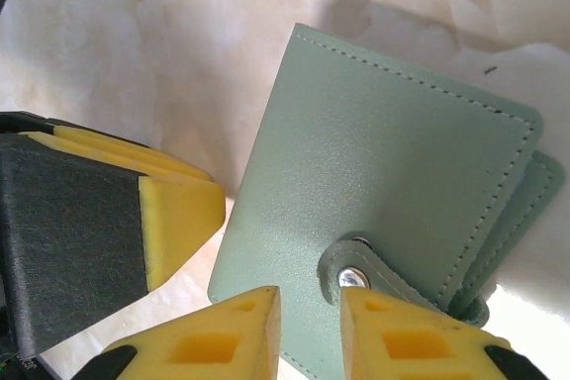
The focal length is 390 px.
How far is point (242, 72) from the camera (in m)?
0.142
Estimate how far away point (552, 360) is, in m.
0.103
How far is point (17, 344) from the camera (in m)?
0.105
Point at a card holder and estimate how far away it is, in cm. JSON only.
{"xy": [398, 173], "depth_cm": 10.0}
